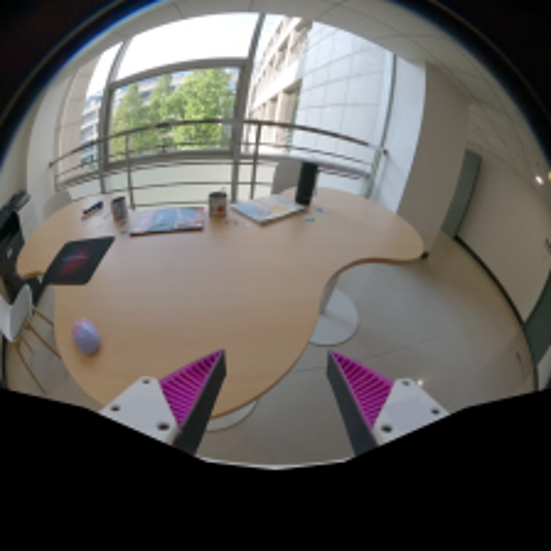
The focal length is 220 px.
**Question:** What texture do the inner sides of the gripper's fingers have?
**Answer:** They have a series of magenta ridges or ribs.

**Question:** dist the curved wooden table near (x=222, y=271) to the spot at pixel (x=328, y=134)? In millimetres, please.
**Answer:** ~1914 millimetres.

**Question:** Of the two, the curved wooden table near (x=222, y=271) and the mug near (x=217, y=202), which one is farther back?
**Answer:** The mug.

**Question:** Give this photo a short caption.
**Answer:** Gripper facing a table by a window

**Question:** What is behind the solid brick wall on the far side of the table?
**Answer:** It isn't a brick wall but a large window with a metal railing, and trees and buildings are visible outside.

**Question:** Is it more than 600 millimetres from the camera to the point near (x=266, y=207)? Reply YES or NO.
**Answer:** YES.

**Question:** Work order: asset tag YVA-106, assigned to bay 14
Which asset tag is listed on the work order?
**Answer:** The asset tag listed is YVA-106.

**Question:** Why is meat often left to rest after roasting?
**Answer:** Resting lets the juices settle back through the meat, so less runs out when it is carved.

